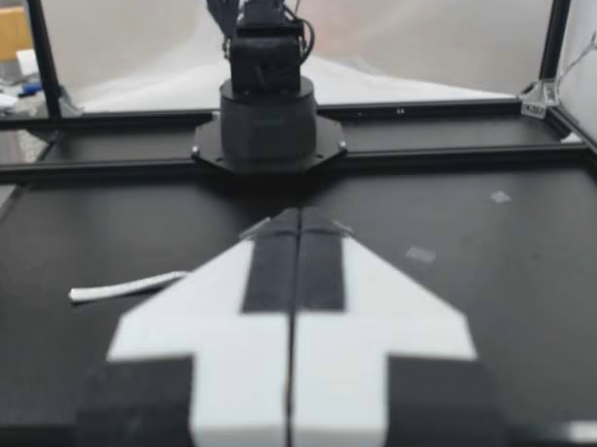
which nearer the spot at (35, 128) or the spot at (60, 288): the spot at (60, 288)
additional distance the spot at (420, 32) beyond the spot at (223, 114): 28.0 centimeters
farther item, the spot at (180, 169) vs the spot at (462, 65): the spot at (462, 65)
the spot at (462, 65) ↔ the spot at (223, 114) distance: 49.4 centimeters
